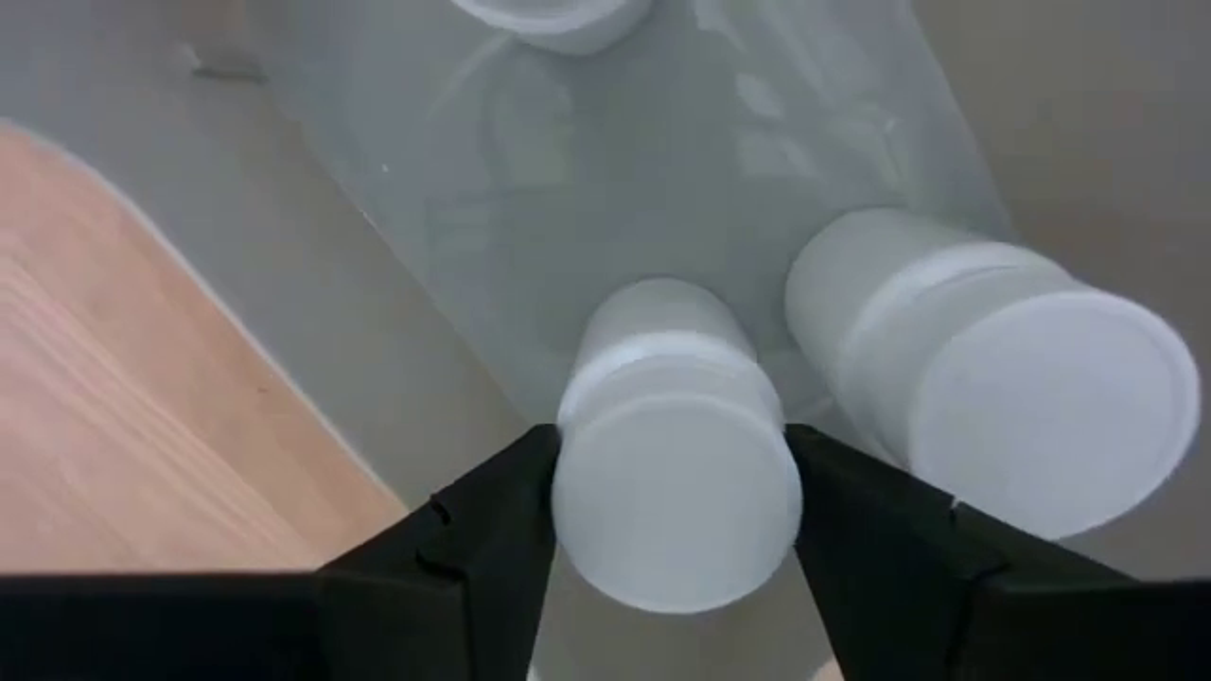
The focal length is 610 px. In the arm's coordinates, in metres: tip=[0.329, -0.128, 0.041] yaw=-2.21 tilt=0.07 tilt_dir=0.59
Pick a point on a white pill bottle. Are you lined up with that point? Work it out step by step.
White pill bottle: at (666, 454)
Spot straight below the gripper: (667, 446)
Error right in the picture ≈ -0.001 m
Error up in the picture ≈ 0.013 m
Picture right, in the arm's axes = (cos(yaw), sin(yaw)) = (cos(-2.21), sin(-2.21)) = (-0.597, -0.803)
Picture up, in the arm's axes = (-sin(yaw), cos(yaw)) = (0.803, -0.597)
Move = error right × picture right + error up × picture up = -0.001 × (-0.597, -0.803) + 0.013 × (0.803, -0.597) = (0.011, -0.007) m
New position = tip + move = (0.329, -0.128) + (0.011, -0.007) = (0.340, -0.135) m
Distance to move = √(0.011² + (-0.007)²) = 0.013 m
Lined up (within 0.02 m)? 0.013 < 0.02, so yes
